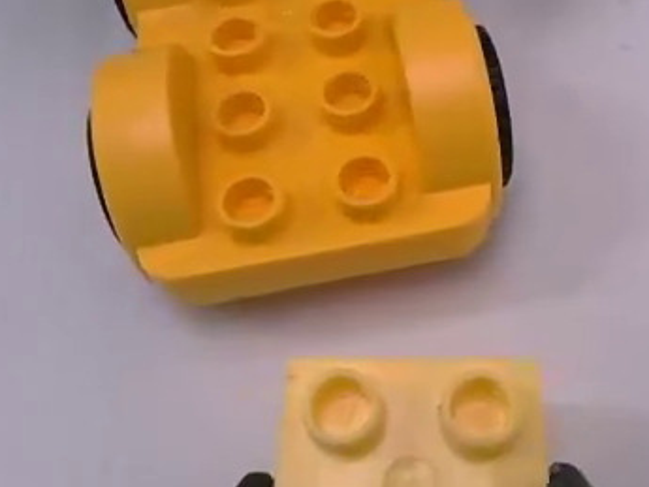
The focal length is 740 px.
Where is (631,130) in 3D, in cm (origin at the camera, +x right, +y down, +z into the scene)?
(5.5, -2.0, 12.8)

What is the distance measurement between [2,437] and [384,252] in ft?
0.219

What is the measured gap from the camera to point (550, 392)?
0.354 feet

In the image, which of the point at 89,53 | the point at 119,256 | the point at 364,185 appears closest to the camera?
the point at 364,185

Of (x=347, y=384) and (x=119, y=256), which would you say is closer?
(x=347, y=384)

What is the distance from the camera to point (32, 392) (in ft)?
0.404

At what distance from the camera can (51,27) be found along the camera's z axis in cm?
16.4

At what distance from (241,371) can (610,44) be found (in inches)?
3.62

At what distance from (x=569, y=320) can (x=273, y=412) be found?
48 mm

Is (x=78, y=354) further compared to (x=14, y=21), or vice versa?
(x=14, y=21)

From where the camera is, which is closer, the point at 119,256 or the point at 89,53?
the point at 119,256

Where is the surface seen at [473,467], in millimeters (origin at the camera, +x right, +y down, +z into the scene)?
(18, 26, 86)

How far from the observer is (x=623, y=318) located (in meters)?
0.111

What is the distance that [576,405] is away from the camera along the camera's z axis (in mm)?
106

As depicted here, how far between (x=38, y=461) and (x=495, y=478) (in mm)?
71

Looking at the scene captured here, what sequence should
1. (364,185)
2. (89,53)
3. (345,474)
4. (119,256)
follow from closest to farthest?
(345,474) → (364,185) → (119,256) → (89,53)

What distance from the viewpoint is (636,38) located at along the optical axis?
0.450 feet

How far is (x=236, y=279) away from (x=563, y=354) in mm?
51

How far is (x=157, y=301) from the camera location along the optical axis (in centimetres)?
12.7

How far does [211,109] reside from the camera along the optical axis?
0.383 feet

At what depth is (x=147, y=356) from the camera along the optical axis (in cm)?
12.3

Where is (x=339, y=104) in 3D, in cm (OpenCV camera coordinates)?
(0.3, -2.2, 11.5)
